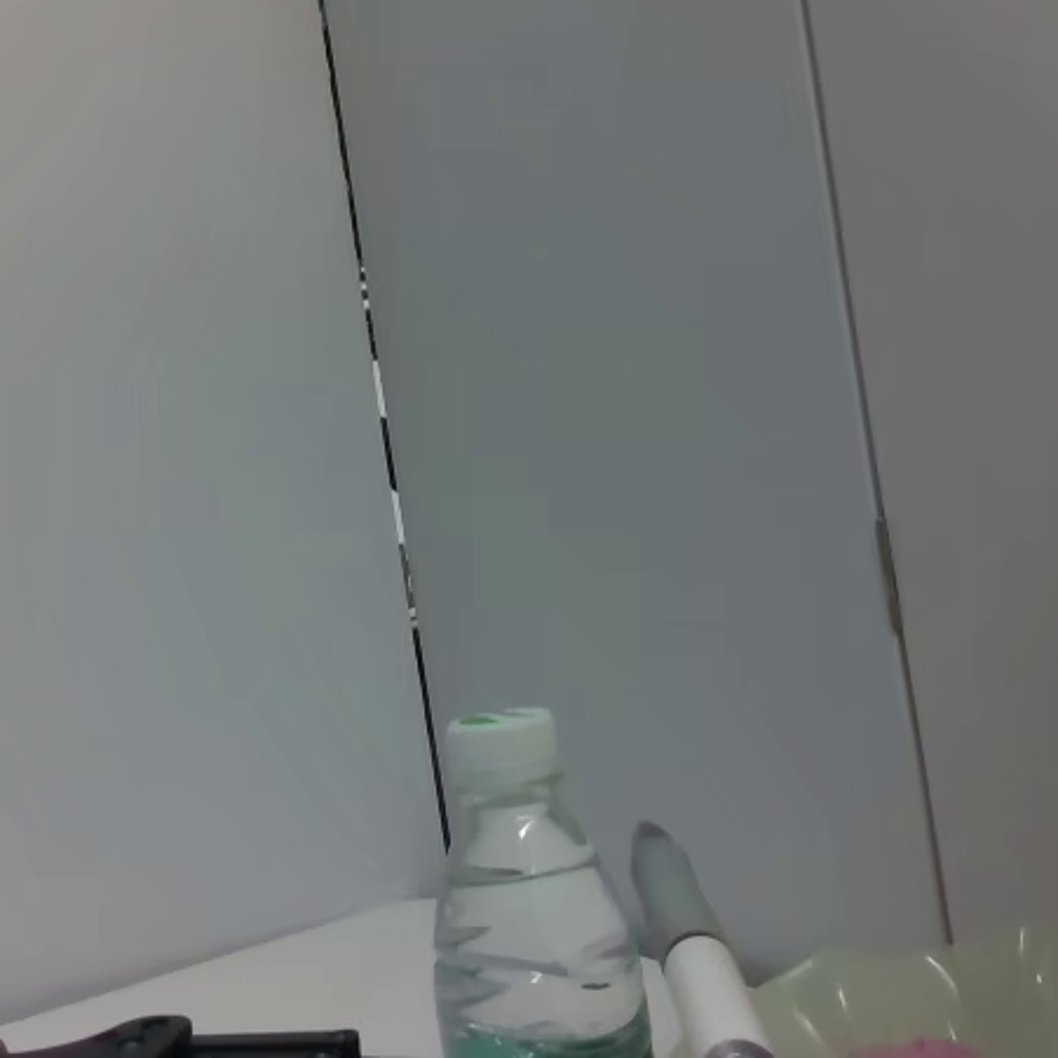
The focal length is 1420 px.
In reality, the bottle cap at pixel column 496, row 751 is 2.0 centimetres wide.
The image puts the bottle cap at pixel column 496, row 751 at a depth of 39.3 centimetres.
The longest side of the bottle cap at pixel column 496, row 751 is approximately 3.0 centimetres.
